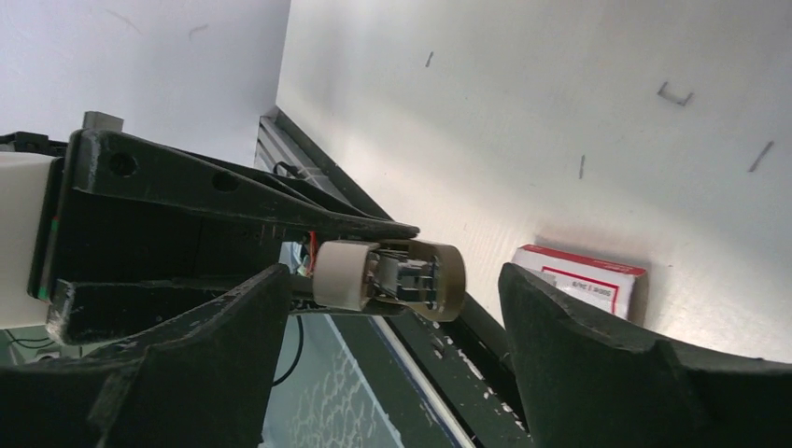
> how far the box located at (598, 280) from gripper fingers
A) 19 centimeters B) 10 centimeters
B)
